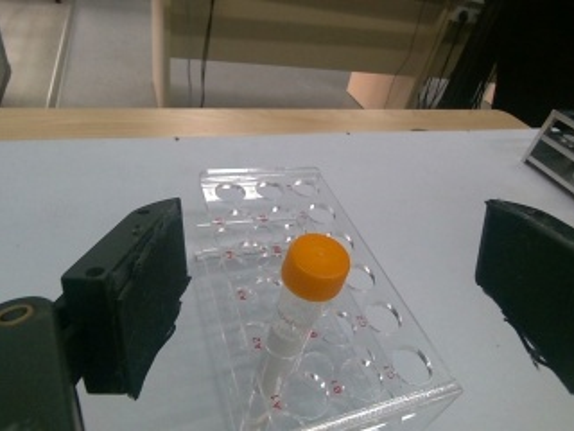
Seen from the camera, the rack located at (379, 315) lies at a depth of 18 cm.
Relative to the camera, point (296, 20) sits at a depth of 147 cm.
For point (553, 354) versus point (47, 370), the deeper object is point (553, 354).
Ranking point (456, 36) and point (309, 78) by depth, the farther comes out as point (309, 78).
